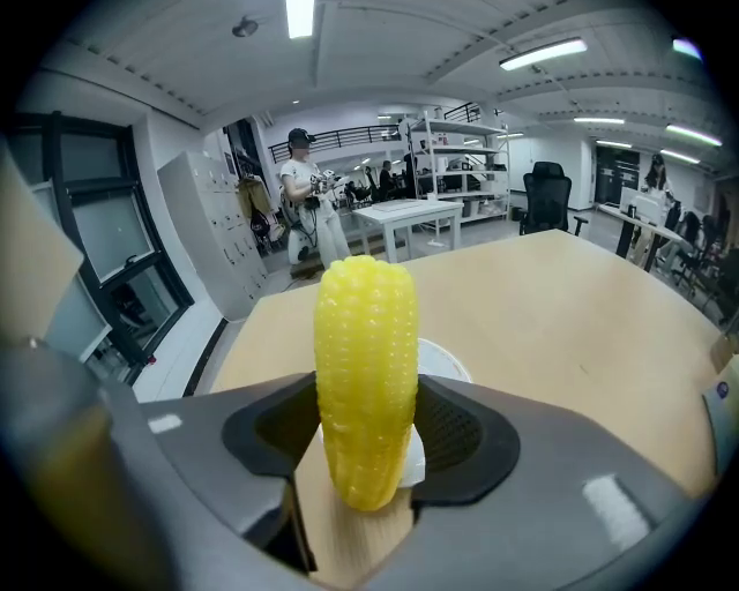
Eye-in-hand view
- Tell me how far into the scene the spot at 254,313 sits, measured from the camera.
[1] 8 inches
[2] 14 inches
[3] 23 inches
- 2
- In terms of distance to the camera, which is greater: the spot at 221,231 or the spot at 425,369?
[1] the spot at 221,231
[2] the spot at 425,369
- 1
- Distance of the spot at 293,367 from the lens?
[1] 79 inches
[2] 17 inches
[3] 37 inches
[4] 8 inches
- 4
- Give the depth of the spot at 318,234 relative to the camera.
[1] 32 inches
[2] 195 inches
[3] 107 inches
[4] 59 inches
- 4
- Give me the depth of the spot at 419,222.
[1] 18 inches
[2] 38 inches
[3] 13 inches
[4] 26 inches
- 2
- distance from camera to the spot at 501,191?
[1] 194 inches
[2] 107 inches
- 2
